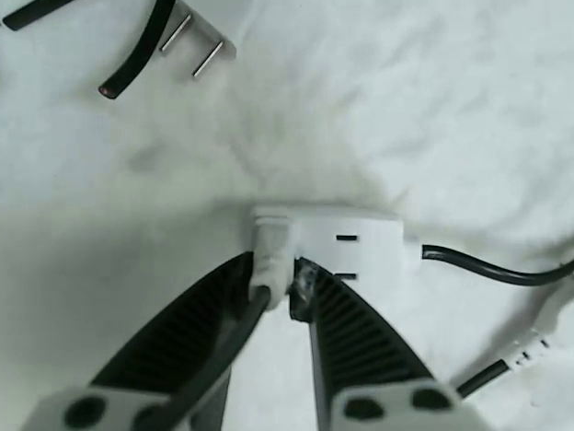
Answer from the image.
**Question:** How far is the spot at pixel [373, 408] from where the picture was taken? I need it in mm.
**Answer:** 77 millimetres.

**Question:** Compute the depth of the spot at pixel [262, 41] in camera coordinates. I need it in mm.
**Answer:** 148 millimetres.

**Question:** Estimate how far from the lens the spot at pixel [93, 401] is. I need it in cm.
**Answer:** 7.6 centimetres.

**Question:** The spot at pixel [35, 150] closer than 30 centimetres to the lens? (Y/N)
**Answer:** Y.

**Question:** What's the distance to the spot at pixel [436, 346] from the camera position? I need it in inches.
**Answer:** 6.6 inches.

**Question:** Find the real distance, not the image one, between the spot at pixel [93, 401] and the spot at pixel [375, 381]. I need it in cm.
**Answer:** 5.5 centimetres.

